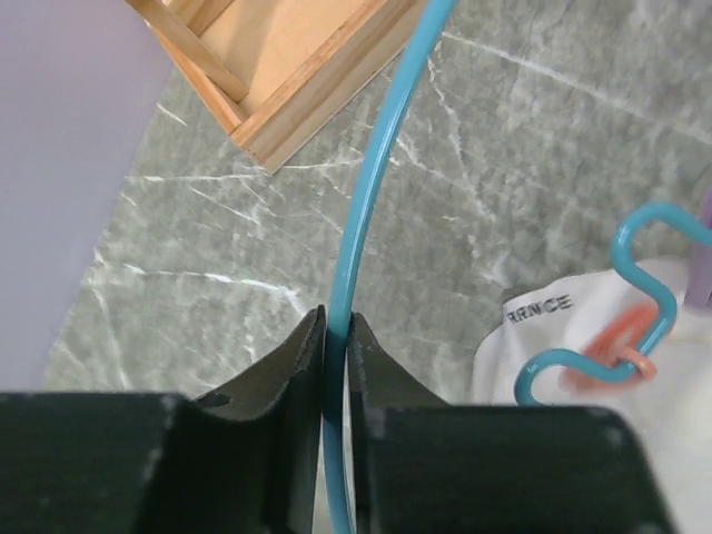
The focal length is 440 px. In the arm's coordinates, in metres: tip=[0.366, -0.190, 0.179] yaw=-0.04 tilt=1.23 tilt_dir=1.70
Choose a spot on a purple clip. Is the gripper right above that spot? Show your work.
Purple clip: pixel (698, 294)
Where the gripper would land: (450, 365)
Offset right in the picture ≈ 0.140 m
Offset up in the picture ≈ 0.033 m
Picture right, in the arm's axes = (cos(yaw), sin(yaw)) = (cos(-0.04), sin(-0.04)) = (0.999, -0.040)
Picture up, in the arm's axes = (-sin(yaw), cos(yaw)) = (0.040, 0.999)
Move = offset right × picture right + offset up × picture up = 0.140 × (0.999, -0.040) + 0.033 × (0.040, 0.999) = (0.141, 0.027) m
Target = tip + move = (0.366, -0.190) + (0.141, 0.027) = (0.507, -0.163) m
Length of the move = √(0.141² + 0.027²) = 0.144 m
Lined up (within 0.02 m)? 0.144 ≥ 0.02, so no
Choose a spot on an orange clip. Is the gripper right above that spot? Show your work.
Orange clip: pixel (612, 347)
Where the gripper would land: (450, 365)
Offset right in the picture ≈ 0.094 m
Offset up in the picture ≈ 0.005 m
Picture right, in the arm's axes = (cos(yaw), sin(yaw)) = (cos(-0.04), sin(-0.04)) = (0.999, -0.040)
Picture up, in the arm's axes = (-sin(yaw), cos(yaw)) = (0.040, 0.999)
Move = offset right × picture right + offset up × picture up = 0.094 × (0.999, -0.040) + 0.005 × (0.040, 0.999) = (0.094, 0.001) m
Target = tip + move = (0.366, -0.190) + (0.094, 0.001) = (0.460, -0.189) m
Length of the move = √(0.094² + 0.001²) = 0.094 m
Lined up (within 0.02 m)? 0.094 ≥ 0.02, so no
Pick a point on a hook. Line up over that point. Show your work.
Hook: pixel (665, 316)
Where the gripper would land: (450, 365)
Offset right in the picture ≈ 0.121 m
Offset up in the picture ≈ 0.020 m
Picture right, in the arm's axes = (cos(yaw), sin(yaw)) = (cos(-0.04), sin(-0.04)) = (0.999, -0.040)
Picture up, in the arm's axes = (-sin(yaw), cos(yaw)) = (0.040, 0.999)
Move = offset right × picture right + offset up × picture up = 0.121 × (0.999, -0.040) + 0.020 × (0.040, 0.999) = (0.122, 0.015) m
Target = tip + move = (0.366, -0.190) + (0.122, 0.015) = (0.488, -0.175) m
Length of the move = √(0.122² + 0.015²) = 0.123 m
Lined up before moving (within 0.02 m)? 0.123 ≥ 0.02, so no
